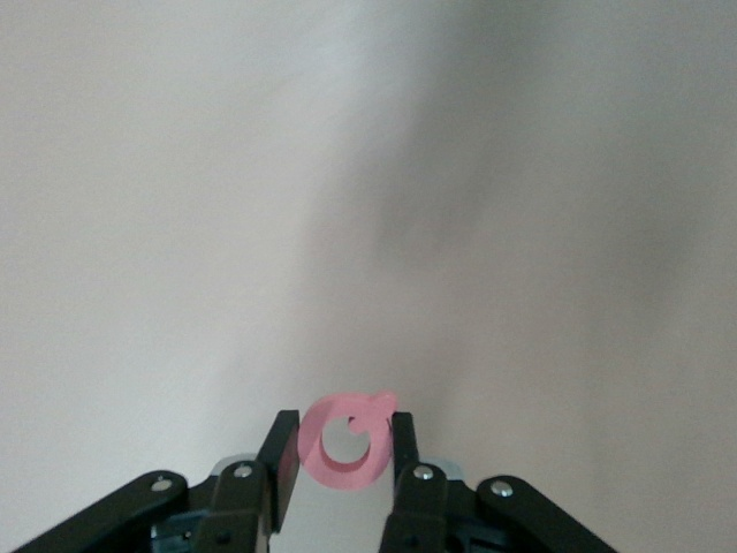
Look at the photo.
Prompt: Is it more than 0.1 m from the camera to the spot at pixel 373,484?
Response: Yep.

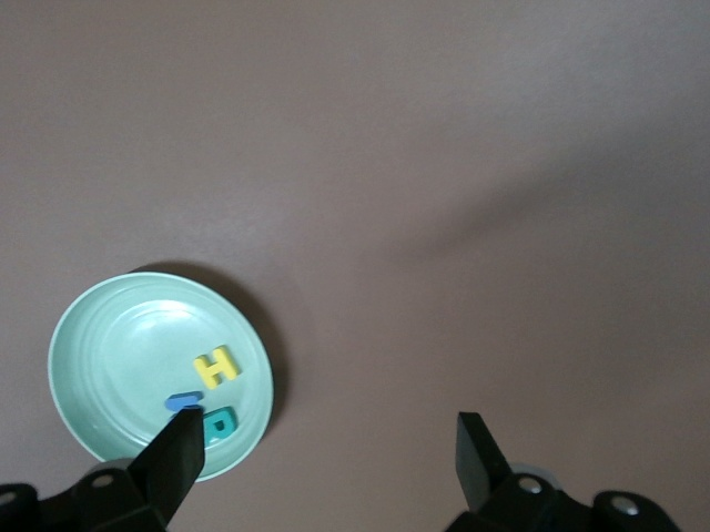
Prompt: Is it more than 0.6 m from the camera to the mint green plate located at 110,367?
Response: Nope.

